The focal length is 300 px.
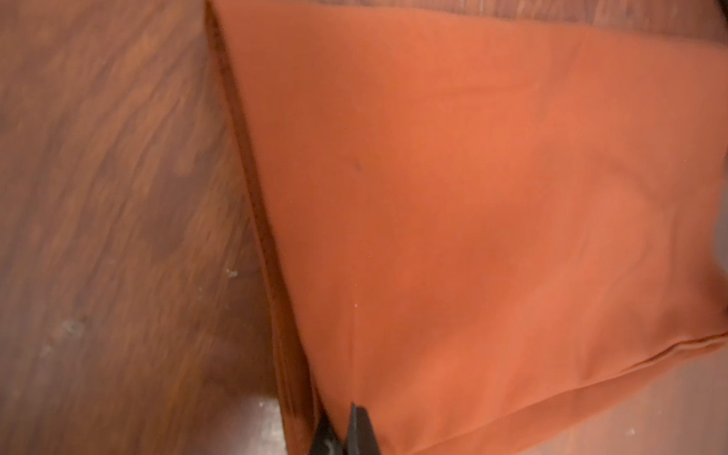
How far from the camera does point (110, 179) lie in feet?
0.28

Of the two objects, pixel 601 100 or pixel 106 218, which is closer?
pixel 106 218

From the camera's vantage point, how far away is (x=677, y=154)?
227 millimetres

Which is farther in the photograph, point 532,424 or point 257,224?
point 532,424

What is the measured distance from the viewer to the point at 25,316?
0.247 feet

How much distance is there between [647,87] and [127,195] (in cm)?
29.7

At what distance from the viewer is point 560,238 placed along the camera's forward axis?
15.6 cm

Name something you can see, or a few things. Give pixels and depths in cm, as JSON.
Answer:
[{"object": "orange skirt", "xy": [480, 202], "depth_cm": 13.6}]

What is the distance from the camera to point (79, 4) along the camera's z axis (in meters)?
0.08

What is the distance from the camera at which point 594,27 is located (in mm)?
205

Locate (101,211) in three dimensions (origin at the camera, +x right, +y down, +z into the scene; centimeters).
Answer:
(-7.7, -0.5, 8.4)

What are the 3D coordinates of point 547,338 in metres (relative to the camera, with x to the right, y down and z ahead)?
(0.091, 0.052, 0.155)

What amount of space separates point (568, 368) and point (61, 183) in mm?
230

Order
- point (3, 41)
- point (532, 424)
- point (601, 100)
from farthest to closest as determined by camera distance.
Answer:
1. point (601, 100)
2. point (532, 424)
3. point (3, 41)

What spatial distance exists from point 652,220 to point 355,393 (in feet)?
0.71

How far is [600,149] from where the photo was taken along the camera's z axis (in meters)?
0.18

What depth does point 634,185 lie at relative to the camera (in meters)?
0.19

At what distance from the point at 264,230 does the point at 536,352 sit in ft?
0.46
